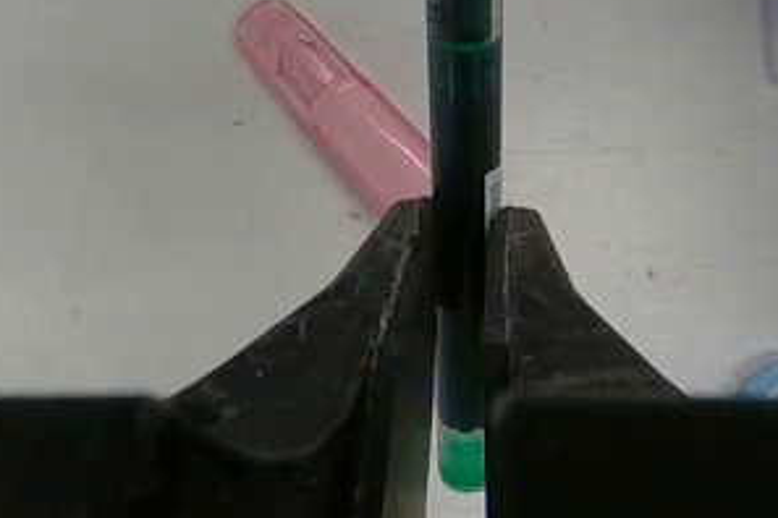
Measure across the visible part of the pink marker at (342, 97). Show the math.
Real span ≈ 2.4 cm
Edges: (305, 129), (365, 79)
Span in the image = √((365 − 305)² + (129 − 79)²) = 78 px
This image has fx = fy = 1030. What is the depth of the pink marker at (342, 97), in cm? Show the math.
Depth = focal length × real span ÷ span in the image = 1030 × 2.4 ÷ 78 = 31.7 cm
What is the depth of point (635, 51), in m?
0.339
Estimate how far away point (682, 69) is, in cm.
33.8
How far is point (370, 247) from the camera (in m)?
0.124
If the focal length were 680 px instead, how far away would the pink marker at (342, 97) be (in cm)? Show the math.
Depth = focal length × real span ÷ span in the image = 680 × 2.4 ÷ 78 = 20.9 cm
